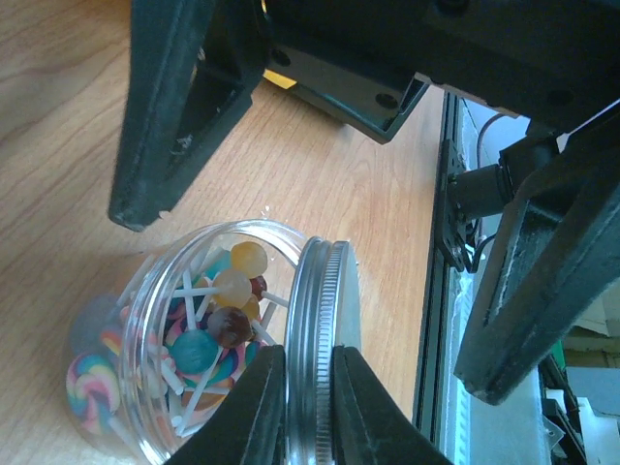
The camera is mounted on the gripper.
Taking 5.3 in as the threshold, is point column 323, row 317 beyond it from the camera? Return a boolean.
False
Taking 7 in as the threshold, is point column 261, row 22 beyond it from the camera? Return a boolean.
False
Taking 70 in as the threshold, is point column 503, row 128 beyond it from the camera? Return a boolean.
False
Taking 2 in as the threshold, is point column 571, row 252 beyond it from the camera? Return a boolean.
True
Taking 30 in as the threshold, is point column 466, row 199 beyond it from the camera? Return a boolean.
False
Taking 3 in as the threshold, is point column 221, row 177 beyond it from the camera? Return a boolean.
True
